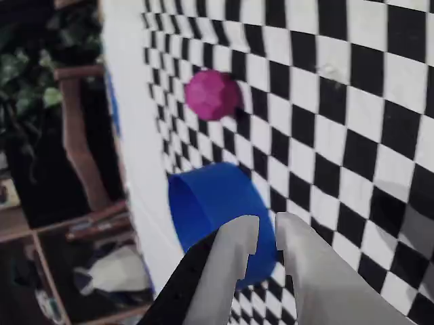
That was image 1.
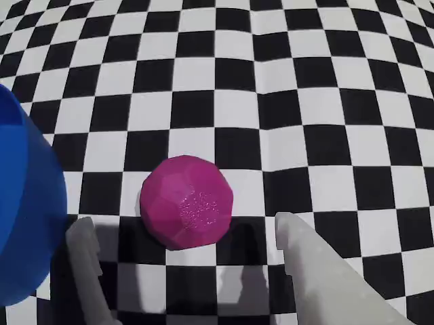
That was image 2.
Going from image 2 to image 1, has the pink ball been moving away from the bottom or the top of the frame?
the bottom

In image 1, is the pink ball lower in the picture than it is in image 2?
no

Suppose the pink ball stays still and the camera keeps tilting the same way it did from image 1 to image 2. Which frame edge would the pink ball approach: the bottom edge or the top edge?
the bottom edge

